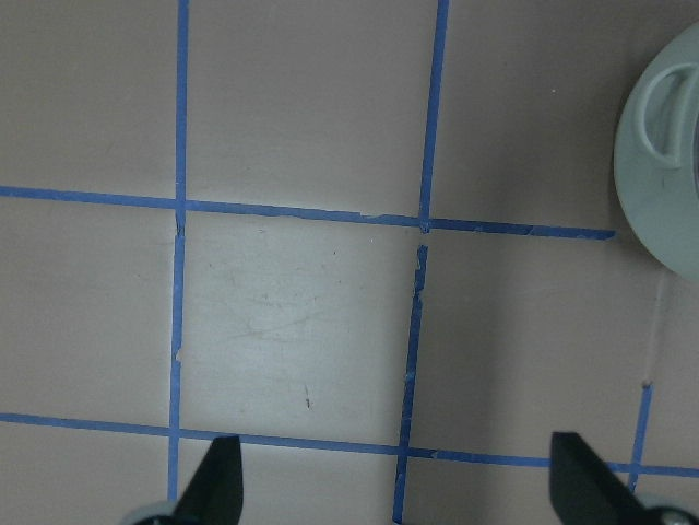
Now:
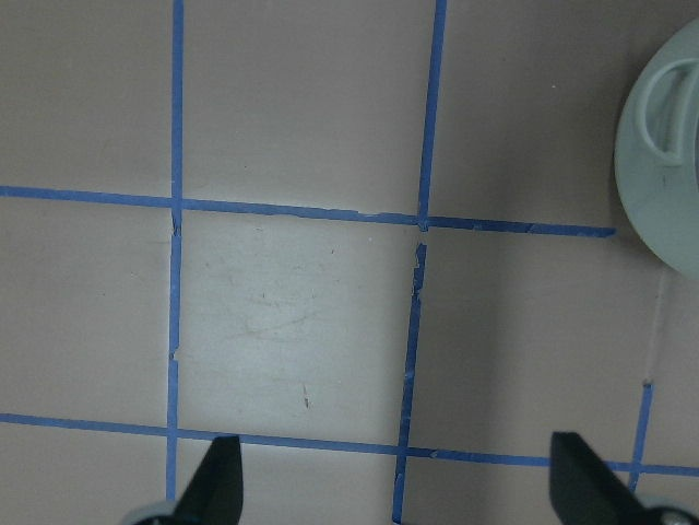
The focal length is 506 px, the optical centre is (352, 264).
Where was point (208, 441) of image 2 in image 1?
[208, 441]
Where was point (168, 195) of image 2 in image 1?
[172, 196]
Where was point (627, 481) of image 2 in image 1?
[627, 482]
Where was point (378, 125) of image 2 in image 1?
[380, 127]
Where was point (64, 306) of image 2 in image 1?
[68, 306]
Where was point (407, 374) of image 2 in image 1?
[408, 375]
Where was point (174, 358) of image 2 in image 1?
[176, 358]
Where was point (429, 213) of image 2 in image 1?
[431, 215]
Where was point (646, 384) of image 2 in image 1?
[645, 385]
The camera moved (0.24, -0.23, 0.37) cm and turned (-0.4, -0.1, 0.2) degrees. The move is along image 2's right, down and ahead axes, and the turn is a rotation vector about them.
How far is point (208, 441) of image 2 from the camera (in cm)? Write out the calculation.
Same point in image 1: (208, 441)
Lens distortion: small
With the camera's turn undone = (208, 441) rotated by (0.4, 0.1, -0.2) degrees = (210, 437)
Parallax in y = 437 − 441 = -4 px, too small to triangulate
Estimated depth ≈ 52.6 cm
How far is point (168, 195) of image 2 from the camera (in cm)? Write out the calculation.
Same point in image 1: (172, 196)
Lens distortion: small
With the camera's turn undone = (172, 196) rotated by (0.4, 0.1, -0.2) degrees = (173, 193)
Parallax in x = 173 − 168 = 5 px, too small to triangulate
Estimated depth ≈ 48.9 cm
